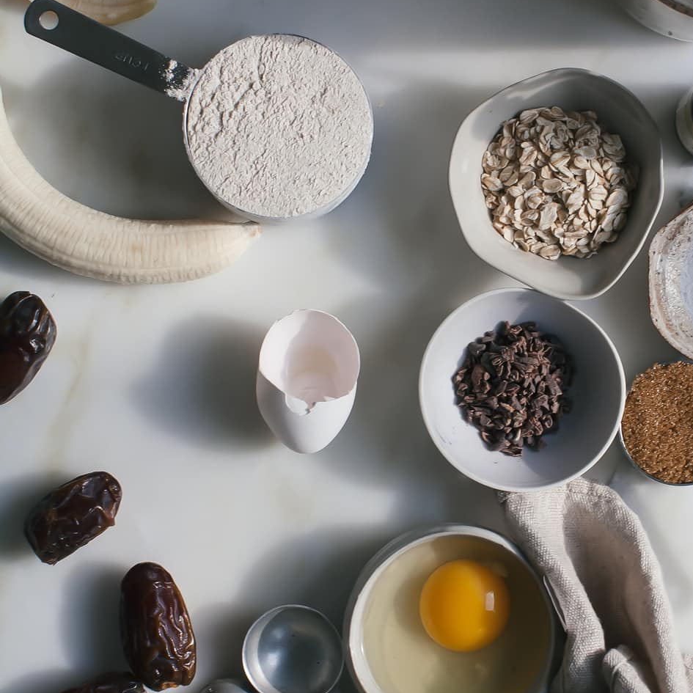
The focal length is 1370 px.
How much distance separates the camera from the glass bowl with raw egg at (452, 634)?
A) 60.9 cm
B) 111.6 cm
A
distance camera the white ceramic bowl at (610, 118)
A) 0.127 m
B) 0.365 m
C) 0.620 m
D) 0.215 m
C
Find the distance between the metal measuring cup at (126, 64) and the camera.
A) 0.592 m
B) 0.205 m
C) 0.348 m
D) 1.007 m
A
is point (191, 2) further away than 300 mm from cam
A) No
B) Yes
B
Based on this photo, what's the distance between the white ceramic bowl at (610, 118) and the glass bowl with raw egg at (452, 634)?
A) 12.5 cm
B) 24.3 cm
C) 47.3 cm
B
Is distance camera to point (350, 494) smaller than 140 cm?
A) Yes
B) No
A
